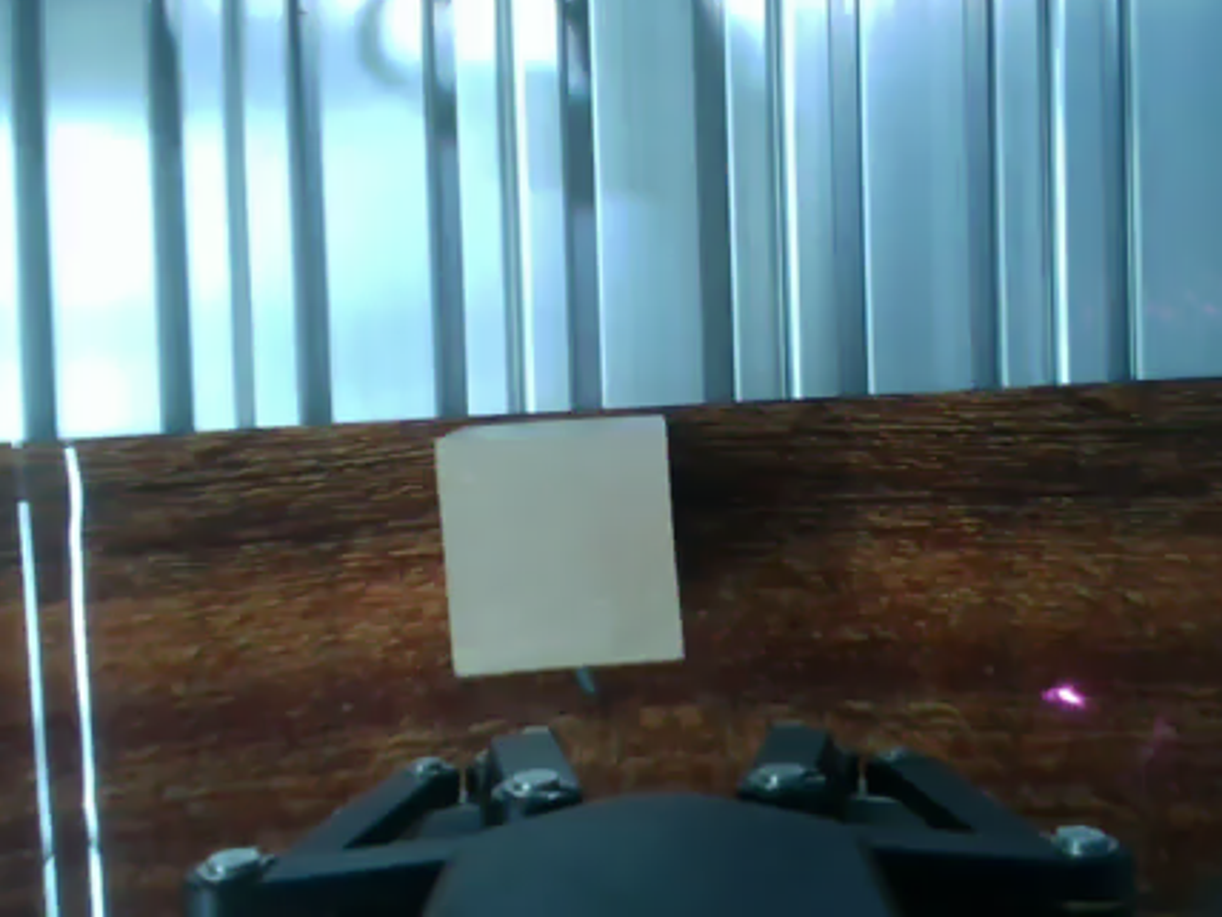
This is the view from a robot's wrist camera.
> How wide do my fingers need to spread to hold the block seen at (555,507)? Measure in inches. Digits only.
2.2
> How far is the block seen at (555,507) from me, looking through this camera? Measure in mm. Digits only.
318
